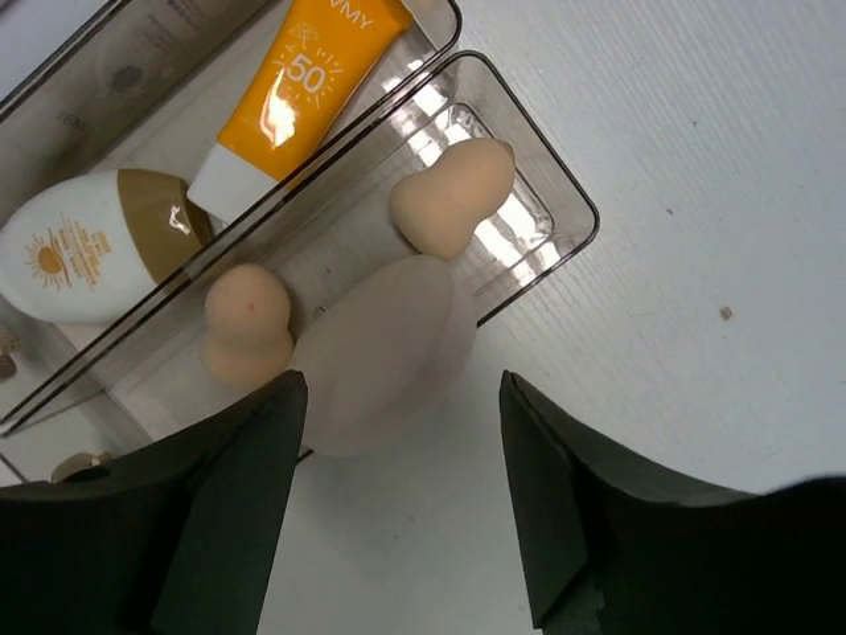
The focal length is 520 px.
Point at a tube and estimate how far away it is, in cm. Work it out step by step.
Pixel: (331, 42)
Opposite edges: (258, 72), (329, 126)
Size in the image = sqrt((329 - 258)**2 + (126 - 72)**2) = 89 px
True size ~ 3.4 cm
Depth = focal length * true size / size in the image = 520 * 3.4 / 89 = 19.9 cm
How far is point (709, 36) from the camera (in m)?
0.220
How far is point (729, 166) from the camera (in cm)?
22.9
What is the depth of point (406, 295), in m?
0.178
